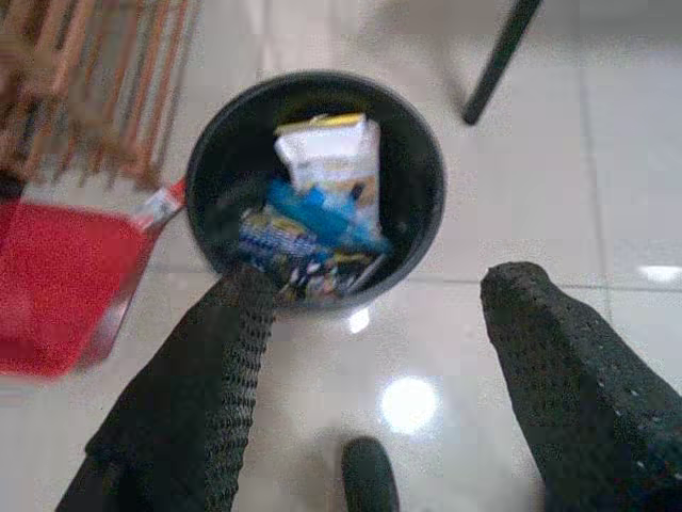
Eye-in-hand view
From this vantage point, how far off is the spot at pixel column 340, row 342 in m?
That's 0.652m.
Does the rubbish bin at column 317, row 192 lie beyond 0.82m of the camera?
no
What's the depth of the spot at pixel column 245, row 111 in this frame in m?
Looks like 0.471m.
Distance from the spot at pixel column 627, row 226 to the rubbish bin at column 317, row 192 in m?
Somewhere around 0.513m.
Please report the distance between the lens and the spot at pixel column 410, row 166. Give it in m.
It's about 0.512m away.
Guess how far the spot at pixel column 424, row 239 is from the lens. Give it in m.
0.445m or so.
